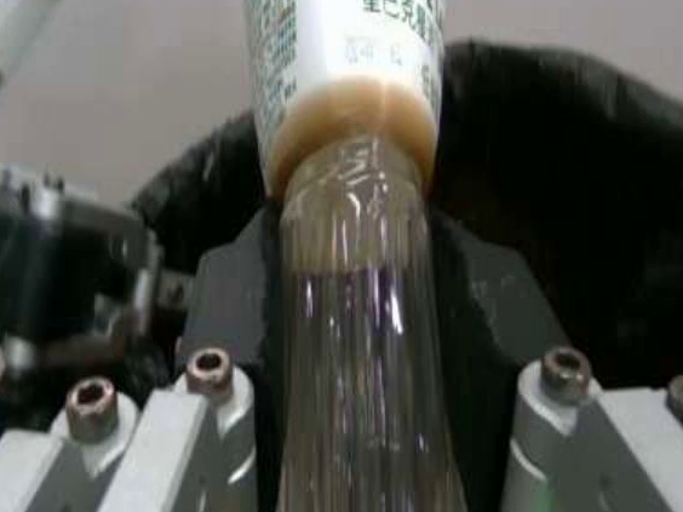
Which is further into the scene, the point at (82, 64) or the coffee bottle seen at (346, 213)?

the point at (82, 64)

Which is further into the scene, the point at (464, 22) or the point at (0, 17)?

the point at (464, 22)

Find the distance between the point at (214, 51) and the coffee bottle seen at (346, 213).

about 41.3 cm

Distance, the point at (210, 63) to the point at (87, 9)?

about 10.1 cm

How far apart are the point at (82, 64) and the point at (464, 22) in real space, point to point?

about 33.8 cm

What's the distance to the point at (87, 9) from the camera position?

about 43.4 cm

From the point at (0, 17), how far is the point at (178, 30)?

about 32.3 cm

